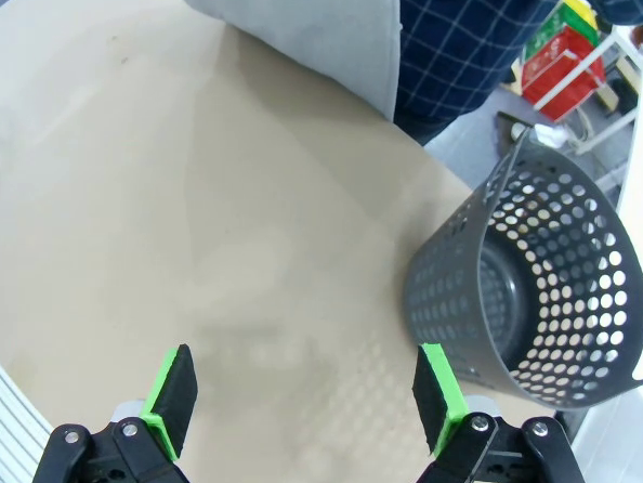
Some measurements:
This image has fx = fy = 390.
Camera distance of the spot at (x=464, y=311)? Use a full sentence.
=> The range from the camera to the spot at (x=464, y=311) is 30.0 centimetres.
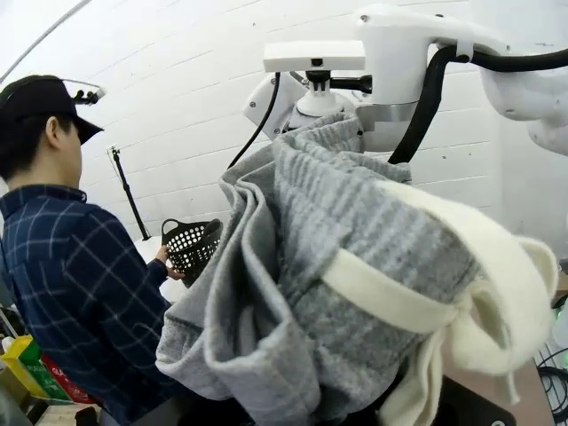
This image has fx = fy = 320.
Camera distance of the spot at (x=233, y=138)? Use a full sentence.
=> The range from the camera to the spot at (x=233, y=138) is 168.3 centimetres.
